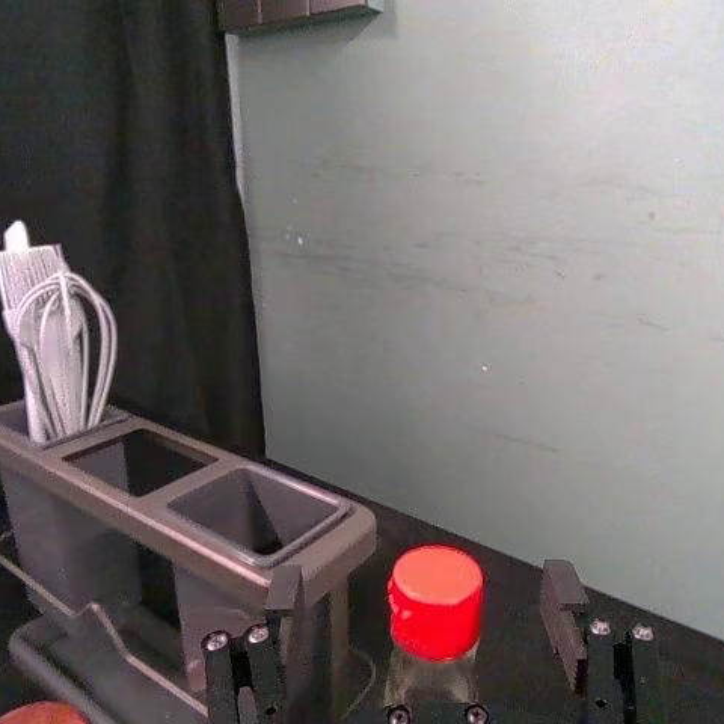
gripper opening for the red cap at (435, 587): 29 millimetres
